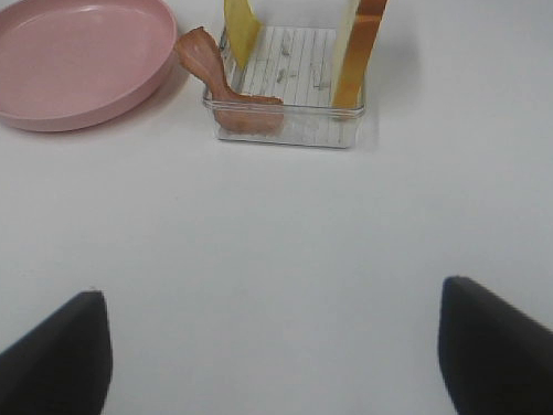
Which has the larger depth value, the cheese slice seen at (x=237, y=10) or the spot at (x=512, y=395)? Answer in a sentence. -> Of the cheese slice seen at (x=237, y=10) and the spot at (x=512, y=395), the more remote from the camera is the cheese slice seen at (x=237, y=10).
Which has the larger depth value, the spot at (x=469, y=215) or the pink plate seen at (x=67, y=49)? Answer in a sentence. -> Of the spot at (x=469, y=215) and the pink plate seen at (x=67, y=49), the more remote from the camera is the pink plate seen at (x=67, y=49).
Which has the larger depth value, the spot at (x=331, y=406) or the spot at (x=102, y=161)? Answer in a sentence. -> Of the spot at (x=331, y=406) and the spot at (x=102, y=161), the more remote from the camera is the spot at (x=102, y=161).
